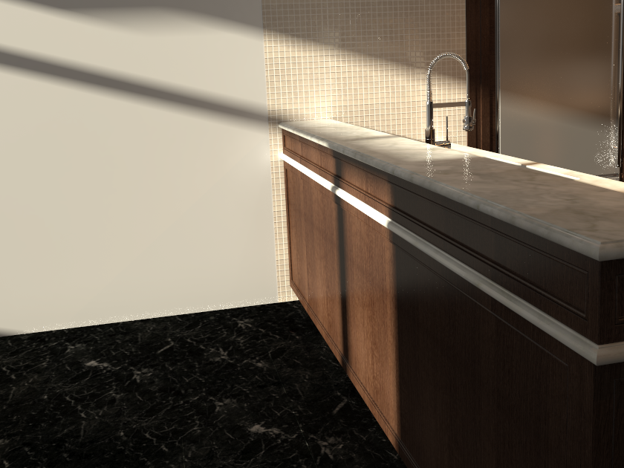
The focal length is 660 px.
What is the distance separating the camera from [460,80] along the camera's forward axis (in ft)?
13.1

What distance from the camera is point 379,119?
392 centimetres

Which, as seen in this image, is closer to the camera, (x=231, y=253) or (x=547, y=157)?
(x=231, y=253)

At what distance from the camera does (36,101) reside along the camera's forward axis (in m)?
3.45

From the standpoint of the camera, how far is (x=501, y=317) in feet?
4.86

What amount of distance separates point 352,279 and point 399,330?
519 millimetres

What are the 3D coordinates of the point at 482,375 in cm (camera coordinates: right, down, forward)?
(41, 34, 163)

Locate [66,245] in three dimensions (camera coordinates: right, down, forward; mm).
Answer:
(-1374, 64, 3668)

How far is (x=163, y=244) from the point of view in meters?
3.80

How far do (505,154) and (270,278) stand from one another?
1.68 metres

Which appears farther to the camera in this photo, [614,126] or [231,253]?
[614,126]

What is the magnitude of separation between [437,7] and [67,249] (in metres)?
2.58

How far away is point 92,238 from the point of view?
3.69 meters

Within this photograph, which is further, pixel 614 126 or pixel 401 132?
pixel 614 126

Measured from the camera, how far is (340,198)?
269cm

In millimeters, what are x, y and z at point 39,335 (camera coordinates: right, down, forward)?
(-1522, 562, 3699)

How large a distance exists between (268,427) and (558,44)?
296cm

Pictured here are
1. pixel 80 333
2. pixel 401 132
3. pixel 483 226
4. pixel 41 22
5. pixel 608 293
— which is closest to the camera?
pixel 608 293

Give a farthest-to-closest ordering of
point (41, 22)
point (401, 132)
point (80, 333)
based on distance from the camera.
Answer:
1. point (401, 132)
2. point (80, 333)
3. point (41, 22)

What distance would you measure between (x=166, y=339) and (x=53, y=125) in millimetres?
1309

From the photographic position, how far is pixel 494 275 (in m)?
1.49

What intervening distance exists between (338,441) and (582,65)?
294cm

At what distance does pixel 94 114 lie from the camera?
3.54 m
